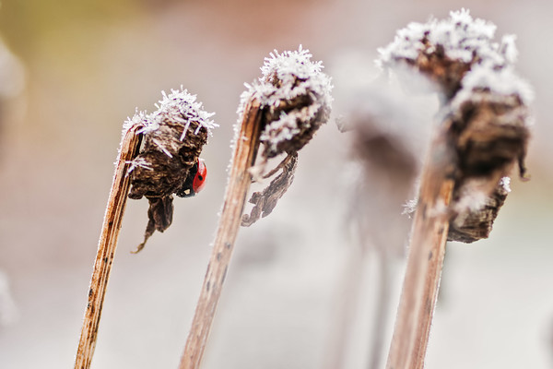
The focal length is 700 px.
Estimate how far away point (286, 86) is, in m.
0.109
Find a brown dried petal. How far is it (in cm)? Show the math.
Pixel: (271, 192)
Endpoints: (245, 226), (297, 153)
Apparent size = √((297 - 245)² + (226 - 153)²) = 90 px
Real size ≈ 1.6 cm
Depth = focal length · real size / apparent size = 700 · 1.6 / 90 = 12.4 cm
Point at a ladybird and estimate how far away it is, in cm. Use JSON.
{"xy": [194, 180], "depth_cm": 12.8}
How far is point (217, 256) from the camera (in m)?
0.111
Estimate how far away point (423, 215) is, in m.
0.100
